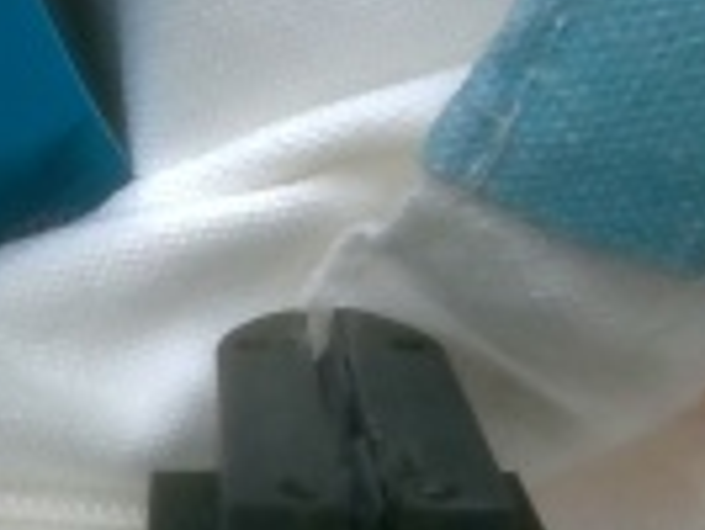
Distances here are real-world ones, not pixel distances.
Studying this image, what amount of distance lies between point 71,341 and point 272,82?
3.8 cm

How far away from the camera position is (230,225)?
0.116 meters

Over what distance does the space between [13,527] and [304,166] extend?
0.053 meters

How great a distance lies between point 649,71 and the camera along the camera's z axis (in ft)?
0.286

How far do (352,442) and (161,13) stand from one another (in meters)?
0.076

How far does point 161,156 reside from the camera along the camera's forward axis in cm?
14.1

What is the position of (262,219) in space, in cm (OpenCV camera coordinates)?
(-0.9, -0.4, 11.5)

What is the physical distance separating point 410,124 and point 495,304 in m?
0.019

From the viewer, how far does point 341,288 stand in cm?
10.8

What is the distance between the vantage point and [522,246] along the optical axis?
9.5 cm

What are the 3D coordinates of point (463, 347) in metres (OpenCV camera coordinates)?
(0.010, 0.007, 0.106)

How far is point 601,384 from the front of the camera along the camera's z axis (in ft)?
0.348

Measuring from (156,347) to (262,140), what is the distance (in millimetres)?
25

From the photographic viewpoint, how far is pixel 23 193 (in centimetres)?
14.5

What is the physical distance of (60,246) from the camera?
126mm

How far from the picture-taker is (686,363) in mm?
102

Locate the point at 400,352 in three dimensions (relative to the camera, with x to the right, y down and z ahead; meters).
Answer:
(0.004, 0.007, 0.097)
